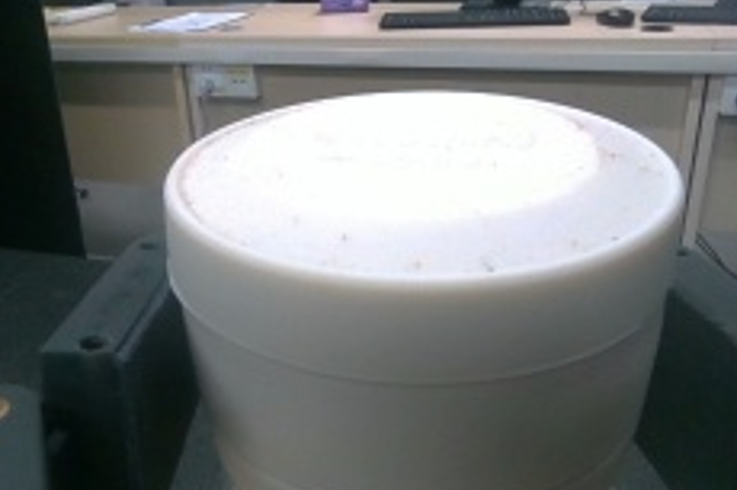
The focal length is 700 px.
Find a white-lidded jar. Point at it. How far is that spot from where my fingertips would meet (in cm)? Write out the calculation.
Where the fingertips would meet: pixel (394, 265), depth ~ 11.2 cm
White-lidded jar: pixel (427, 232), depth ~ 6.3 cm
Ahead = object depth - fingertip depth = 6.3 - 11.2 = -4.9 cm
Right of the fingertips ~ -0.1 cm
Down from the fingertips ~ -0.6 cm
Distance = sqrt(ahead**2 + right**2 + down**2) = sqrt((-4.9)**2 + (-0.1)**2 + (-0.6)**2) = 4.9 cm
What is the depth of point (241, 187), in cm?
7.3
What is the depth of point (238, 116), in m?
1.786
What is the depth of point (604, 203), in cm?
6.7
